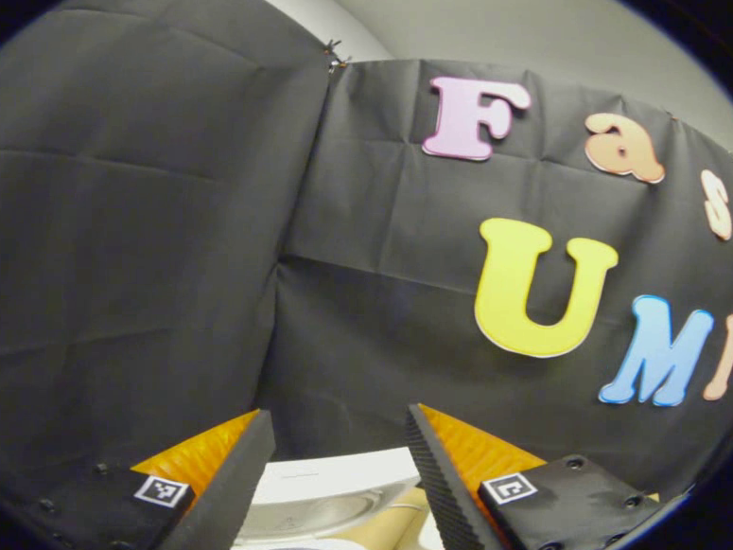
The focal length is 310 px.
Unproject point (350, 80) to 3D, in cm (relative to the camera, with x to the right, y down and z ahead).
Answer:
(-3.3, -77.2, 85.7)

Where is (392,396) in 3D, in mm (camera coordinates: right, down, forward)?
(76, 369, 755)

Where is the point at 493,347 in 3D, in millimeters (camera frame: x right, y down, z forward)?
(319, 201, 686)

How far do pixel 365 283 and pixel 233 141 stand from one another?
1.772 feet

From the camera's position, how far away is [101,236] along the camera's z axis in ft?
1.35

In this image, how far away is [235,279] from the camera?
2.382ft

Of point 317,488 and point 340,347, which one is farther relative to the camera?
point 340,347

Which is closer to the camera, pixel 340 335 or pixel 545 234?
pixel 545 234

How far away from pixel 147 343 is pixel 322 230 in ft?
1.88

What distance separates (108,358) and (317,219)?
687 mm

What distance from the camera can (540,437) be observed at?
24.32 inches

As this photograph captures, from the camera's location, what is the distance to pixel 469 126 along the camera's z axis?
735 mm

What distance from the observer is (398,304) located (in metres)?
0.76

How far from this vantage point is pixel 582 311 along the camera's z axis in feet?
2.00

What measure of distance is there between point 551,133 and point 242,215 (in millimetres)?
898

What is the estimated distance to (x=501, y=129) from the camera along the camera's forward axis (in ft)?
2.31

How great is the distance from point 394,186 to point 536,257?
1.403 ft

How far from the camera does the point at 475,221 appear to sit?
2.362ft

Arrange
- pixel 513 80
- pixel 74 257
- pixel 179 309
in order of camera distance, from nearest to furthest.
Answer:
1. pixel 74 257
2. pixel 179 309
3. pixel 513 80

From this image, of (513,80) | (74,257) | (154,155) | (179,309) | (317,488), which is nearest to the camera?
(317,488)

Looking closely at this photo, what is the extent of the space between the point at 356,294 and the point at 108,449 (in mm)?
834

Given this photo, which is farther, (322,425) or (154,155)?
(322,425)

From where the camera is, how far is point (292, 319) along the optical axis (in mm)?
849
